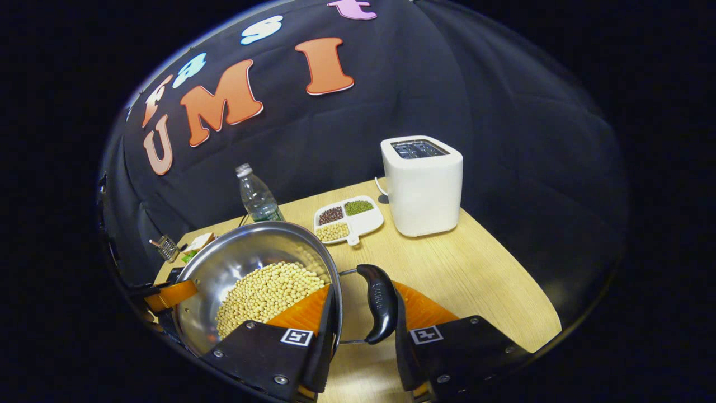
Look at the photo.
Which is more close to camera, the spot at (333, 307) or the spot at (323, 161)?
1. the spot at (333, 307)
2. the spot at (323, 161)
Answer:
1. the spot at (333, 307)
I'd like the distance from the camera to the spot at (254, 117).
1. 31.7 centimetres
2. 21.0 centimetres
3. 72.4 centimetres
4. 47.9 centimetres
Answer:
4. 47.9 centimetres
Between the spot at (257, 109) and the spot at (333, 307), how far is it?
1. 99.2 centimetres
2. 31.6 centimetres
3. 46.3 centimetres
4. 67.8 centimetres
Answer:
4. 67.8 centimetres
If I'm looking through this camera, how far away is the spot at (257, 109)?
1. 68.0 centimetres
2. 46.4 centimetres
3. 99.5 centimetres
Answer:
2. 46.4 centimetres
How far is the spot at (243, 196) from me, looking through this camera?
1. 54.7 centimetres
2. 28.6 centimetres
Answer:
2. 28.6 centimetres
